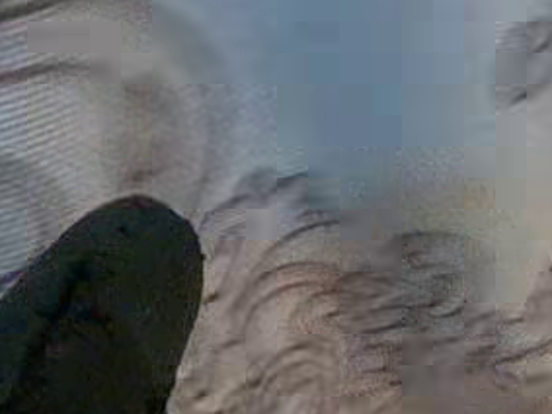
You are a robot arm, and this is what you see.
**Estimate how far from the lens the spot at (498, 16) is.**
Depth: 6.9in.

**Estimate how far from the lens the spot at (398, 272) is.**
Depth: 8.5in.

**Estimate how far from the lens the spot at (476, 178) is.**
Depth: 7.9in.

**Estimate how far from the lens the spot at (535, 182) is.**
Depth: 8.2in.

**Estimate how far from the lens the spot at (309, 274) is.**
Depth: 8.1in.

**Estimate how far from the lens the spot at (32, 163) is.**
Depth: 5.8in.

